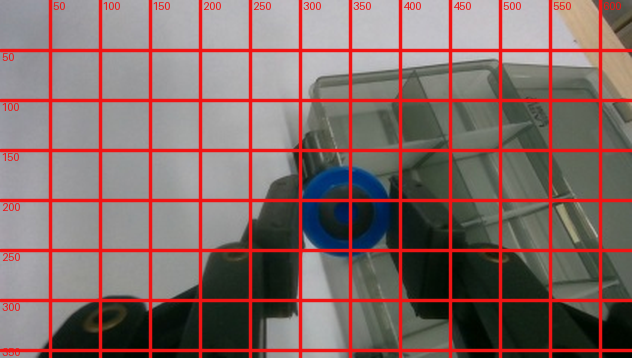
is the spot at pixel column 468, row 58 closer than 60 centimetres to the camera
yes

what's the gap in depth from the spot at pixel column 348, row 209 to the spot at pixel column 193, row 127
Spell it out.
eleven centimetres

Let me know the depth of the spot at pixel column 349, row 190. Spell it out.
nine centimetres

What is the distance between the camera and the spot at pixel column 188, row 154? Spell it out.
twenty centimetres

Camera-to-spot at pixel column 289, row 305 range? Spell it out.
eight centimetres

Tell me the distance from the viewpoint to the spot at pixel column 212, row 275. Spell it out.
six centimetres

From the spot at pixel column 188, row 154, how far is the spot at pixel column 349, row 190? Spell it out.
fourteen centimetres

